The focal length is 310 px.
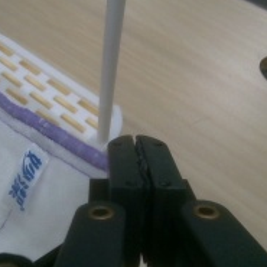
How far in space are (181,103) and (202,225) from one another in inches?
7.75

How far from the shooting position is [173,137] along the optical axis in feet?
0.768

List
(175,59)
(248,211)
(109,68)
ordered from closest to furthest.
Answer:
(109,68) → (248,211) → (175,59)

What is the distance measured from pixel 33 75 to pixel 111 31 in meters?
0.126

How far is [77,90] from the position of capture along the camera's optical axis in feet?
0.753

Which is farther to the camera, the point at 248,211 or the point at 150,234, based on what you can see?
the point at 248,211

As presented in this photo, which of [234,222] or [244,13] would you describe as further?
[244,13]

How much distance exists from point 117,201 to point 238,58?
259 mm

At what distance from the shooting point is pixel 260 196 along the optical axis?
0.215 meters

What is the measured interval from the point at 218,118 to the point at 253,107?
0.035 m

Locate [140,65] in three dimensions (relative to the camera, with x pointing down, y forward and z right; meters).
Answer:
(-0.059, 0.276, 0.006)

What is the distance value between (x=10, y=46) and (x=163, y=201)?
0.726ft

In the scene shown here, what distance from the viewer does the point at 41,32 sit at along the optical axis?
11.18 inches

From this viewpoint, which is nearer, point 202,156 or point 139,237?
point 139,237

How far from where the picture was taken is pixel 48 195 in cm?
15.6

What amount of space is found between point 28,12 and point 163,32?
133 millimetres

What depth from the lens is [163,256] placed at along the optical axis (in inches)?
3.04

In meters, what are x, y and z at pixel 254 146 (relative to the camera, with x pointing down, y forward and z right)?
(0.010, 0.240, 0.089)

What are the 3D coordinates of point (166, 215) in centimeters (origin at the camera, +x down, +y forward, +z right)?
(2.0, 7.6, 0.8)

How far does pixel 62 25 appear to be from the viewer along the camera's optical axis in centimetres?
29.4

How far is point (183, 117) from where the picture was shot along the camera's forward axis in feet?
0.812

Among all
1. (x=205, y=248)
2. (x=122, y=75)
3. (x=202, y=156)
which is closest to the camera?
(x=205, y=248)

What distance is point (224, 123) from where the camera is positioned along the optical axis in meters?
0.249
